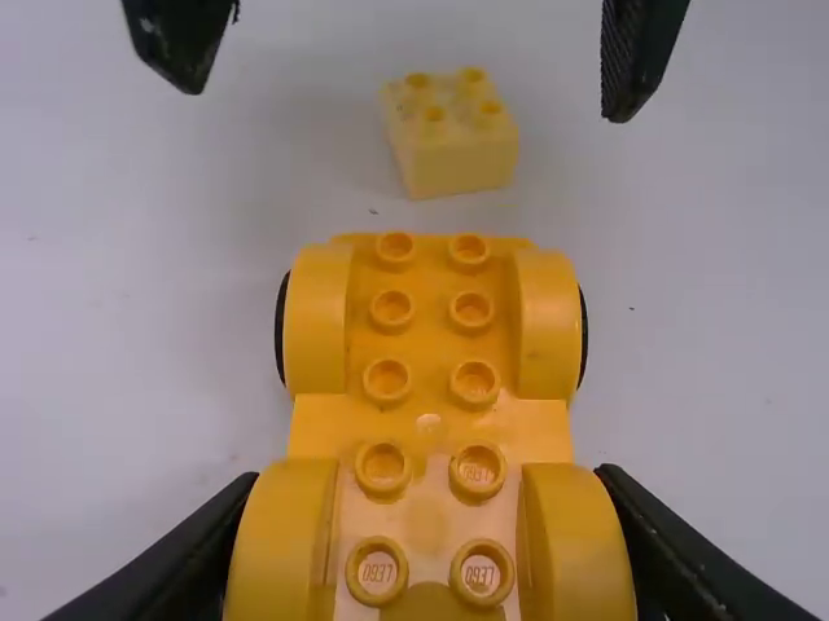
To center the small yellow block at (454, 144) on the tool axis, the gripper moves 7 mm right and 54 mm up.
